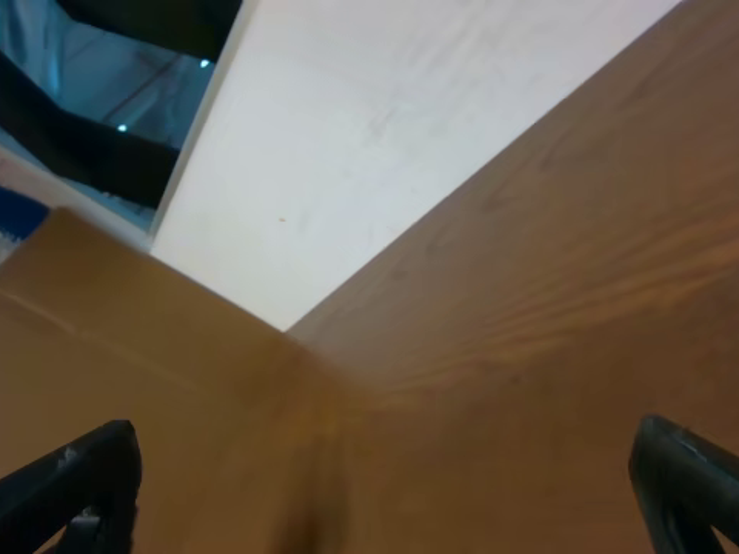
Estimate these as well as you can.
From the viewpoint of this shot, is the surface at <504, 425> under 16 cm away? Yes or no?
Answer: No
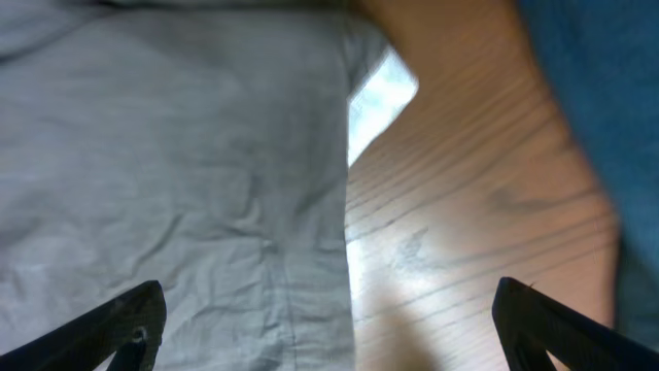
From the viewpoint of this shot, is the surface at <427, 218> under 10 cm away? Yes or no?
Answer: No
